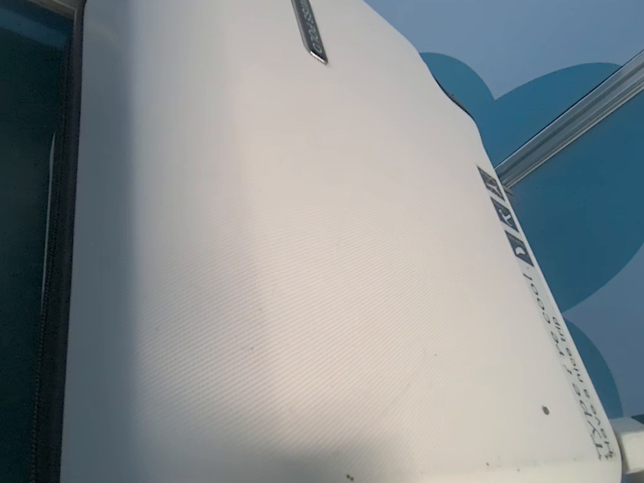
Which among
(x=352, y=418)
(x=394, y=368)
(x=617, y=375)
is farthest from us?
(x=617, y=375)

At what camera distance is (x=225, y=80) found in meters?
0.166

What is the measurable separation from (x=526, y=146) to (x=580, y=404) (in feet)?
2.020

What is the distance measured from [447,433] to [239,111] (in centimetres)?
12.9

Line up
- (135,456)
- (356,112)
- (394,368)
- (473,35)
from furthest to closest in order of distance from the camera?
1. (473,35)
2. (356,112)
3. (394,368)
4. (135,456)

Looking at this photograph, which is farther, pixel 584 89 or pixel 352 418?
pixel 584 89

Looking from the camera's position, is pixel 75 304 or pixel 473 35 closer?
pixel 75 304

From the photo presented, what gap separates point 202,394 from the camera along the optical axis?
0.105m

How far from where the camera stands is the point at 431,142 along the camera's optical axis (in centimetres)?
28.0

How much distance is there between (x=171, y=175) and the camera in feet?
0.441

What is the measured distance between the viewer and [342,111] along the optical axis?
0.715 feet

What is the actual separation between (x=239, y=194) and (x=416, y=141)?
156 millimetres

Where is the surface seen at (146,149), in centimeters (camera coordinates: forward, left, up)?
(14.0, 5.7, 2.7)

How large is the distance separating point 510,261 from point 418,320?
0.132 metres

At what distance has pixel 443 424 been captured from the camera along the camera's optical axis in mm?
142

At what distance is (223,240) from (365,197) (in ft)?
0.260

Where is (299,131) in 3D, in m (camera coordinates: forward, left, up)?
(0.179, 0.010, 0.040)

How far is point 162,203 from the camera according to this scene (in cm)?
12.9

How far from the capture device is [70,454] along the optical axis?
0.110 meters

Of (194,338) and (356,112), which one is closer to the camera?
(194,338)

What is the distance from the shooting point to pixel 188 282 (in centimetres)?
11.7

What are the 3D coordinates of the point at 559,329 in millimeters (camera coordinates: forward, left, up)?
(268, -146, -53)

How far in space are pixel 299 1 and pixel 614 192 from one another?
25.14 inches
